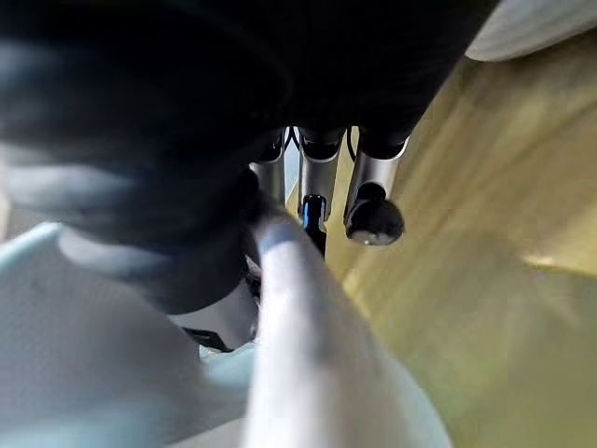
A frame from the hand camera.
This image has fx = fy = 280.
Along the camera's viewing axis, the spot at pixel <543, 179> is 130 millimetres out.
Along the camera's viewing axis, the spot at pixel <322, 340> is 62 millimetres out.
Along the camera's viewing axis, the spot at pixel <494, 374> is 125 millimetres out.
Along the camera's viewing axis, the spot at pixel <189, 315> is 83 millimetres out.
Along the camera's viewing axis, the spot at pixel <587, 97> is 122 millimetres out.
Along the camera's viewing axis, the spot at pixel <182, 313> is 82 millimetres out.
